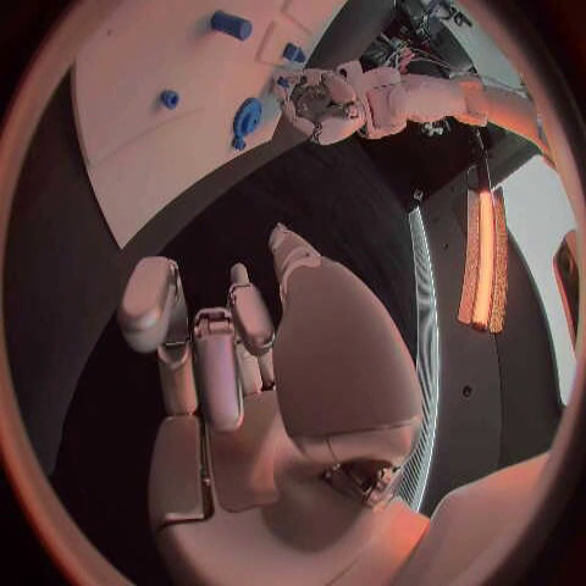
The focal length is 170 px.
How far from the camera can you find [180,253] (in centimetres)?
28.0

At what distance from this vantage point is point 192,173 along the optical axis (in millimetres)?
202

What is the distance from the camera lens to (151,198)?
154mm

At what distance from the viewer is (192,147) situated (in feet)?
0.544

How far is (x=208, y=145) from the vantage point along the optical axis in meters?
0.192

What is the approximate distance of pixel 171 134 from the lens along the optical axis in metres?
0.123

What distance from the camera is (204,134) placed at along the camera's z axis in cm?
16.9

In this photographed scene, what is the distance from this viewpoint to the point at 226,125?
0.628 feet
